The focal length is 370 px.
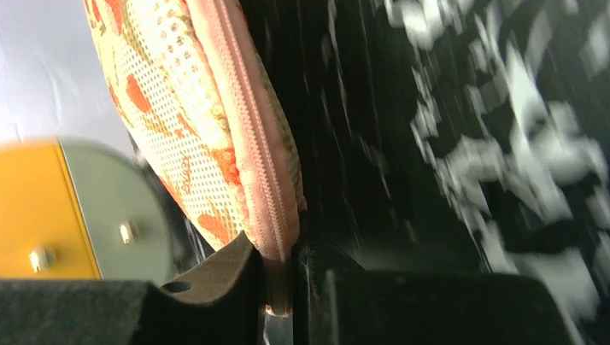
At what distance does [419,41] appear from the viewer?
0.364ft

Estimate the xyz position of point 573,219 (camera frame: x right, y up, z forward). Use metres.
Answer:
(0.065, -0.011, 0.088)

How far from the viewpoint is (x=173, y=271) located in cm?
42.5

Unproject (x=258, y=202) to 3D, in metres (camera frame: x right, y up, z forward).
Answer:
(-0.013, -0.009, 0.106)

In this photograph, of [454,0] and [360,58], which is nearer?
[454,0]

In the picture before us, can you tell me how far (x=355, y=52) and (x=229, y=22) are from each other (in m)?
0.053

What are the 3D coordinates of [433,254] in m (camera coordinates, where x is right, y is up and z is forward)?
(0.044, -0.028, 0.127)

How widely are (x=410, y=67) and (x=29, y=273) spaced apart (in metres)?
0.382

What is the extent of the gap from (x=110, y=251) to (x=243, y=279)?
35.2cm

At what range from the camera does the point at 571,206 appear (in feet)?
0.289

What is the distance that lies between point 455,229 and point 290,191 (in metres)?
0.054

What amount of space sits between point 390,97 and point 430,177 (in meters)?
0.030

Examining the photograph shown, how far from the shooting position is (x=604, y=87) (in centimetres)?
7.7

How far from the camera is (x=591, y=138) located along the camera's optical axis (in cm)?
8.1

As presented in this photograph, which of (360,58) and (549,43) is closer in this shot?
(549,43)

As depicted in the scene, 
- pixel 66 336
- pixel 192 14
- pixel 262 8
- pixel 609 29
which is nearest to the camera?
pixel 66 336

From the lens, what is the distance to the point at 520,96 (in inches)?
3.59

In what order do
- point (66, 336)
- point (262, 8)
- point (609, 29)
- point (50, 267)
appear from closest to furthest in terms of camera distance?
point (66, 336), point (609, 29), point (262, 8), point (50, 267)

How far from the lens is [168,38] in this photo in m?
0.108

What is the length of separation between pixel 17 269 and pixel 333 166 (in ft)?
1.103

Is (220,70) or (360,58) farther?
(360,58)

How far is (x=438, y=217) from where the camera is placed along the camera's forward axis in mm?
121

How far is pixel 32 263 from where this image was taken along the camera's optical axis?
0.338 metres
